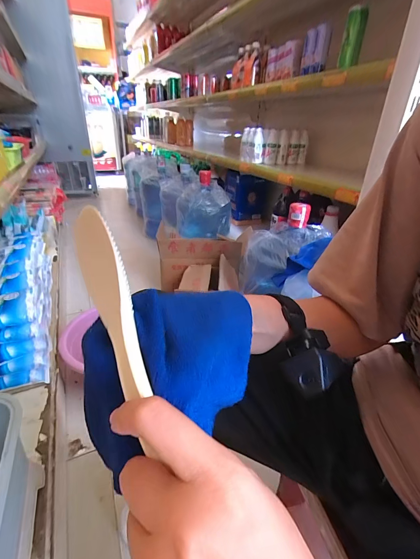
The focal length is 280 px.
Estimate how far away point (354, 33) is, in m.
0.78
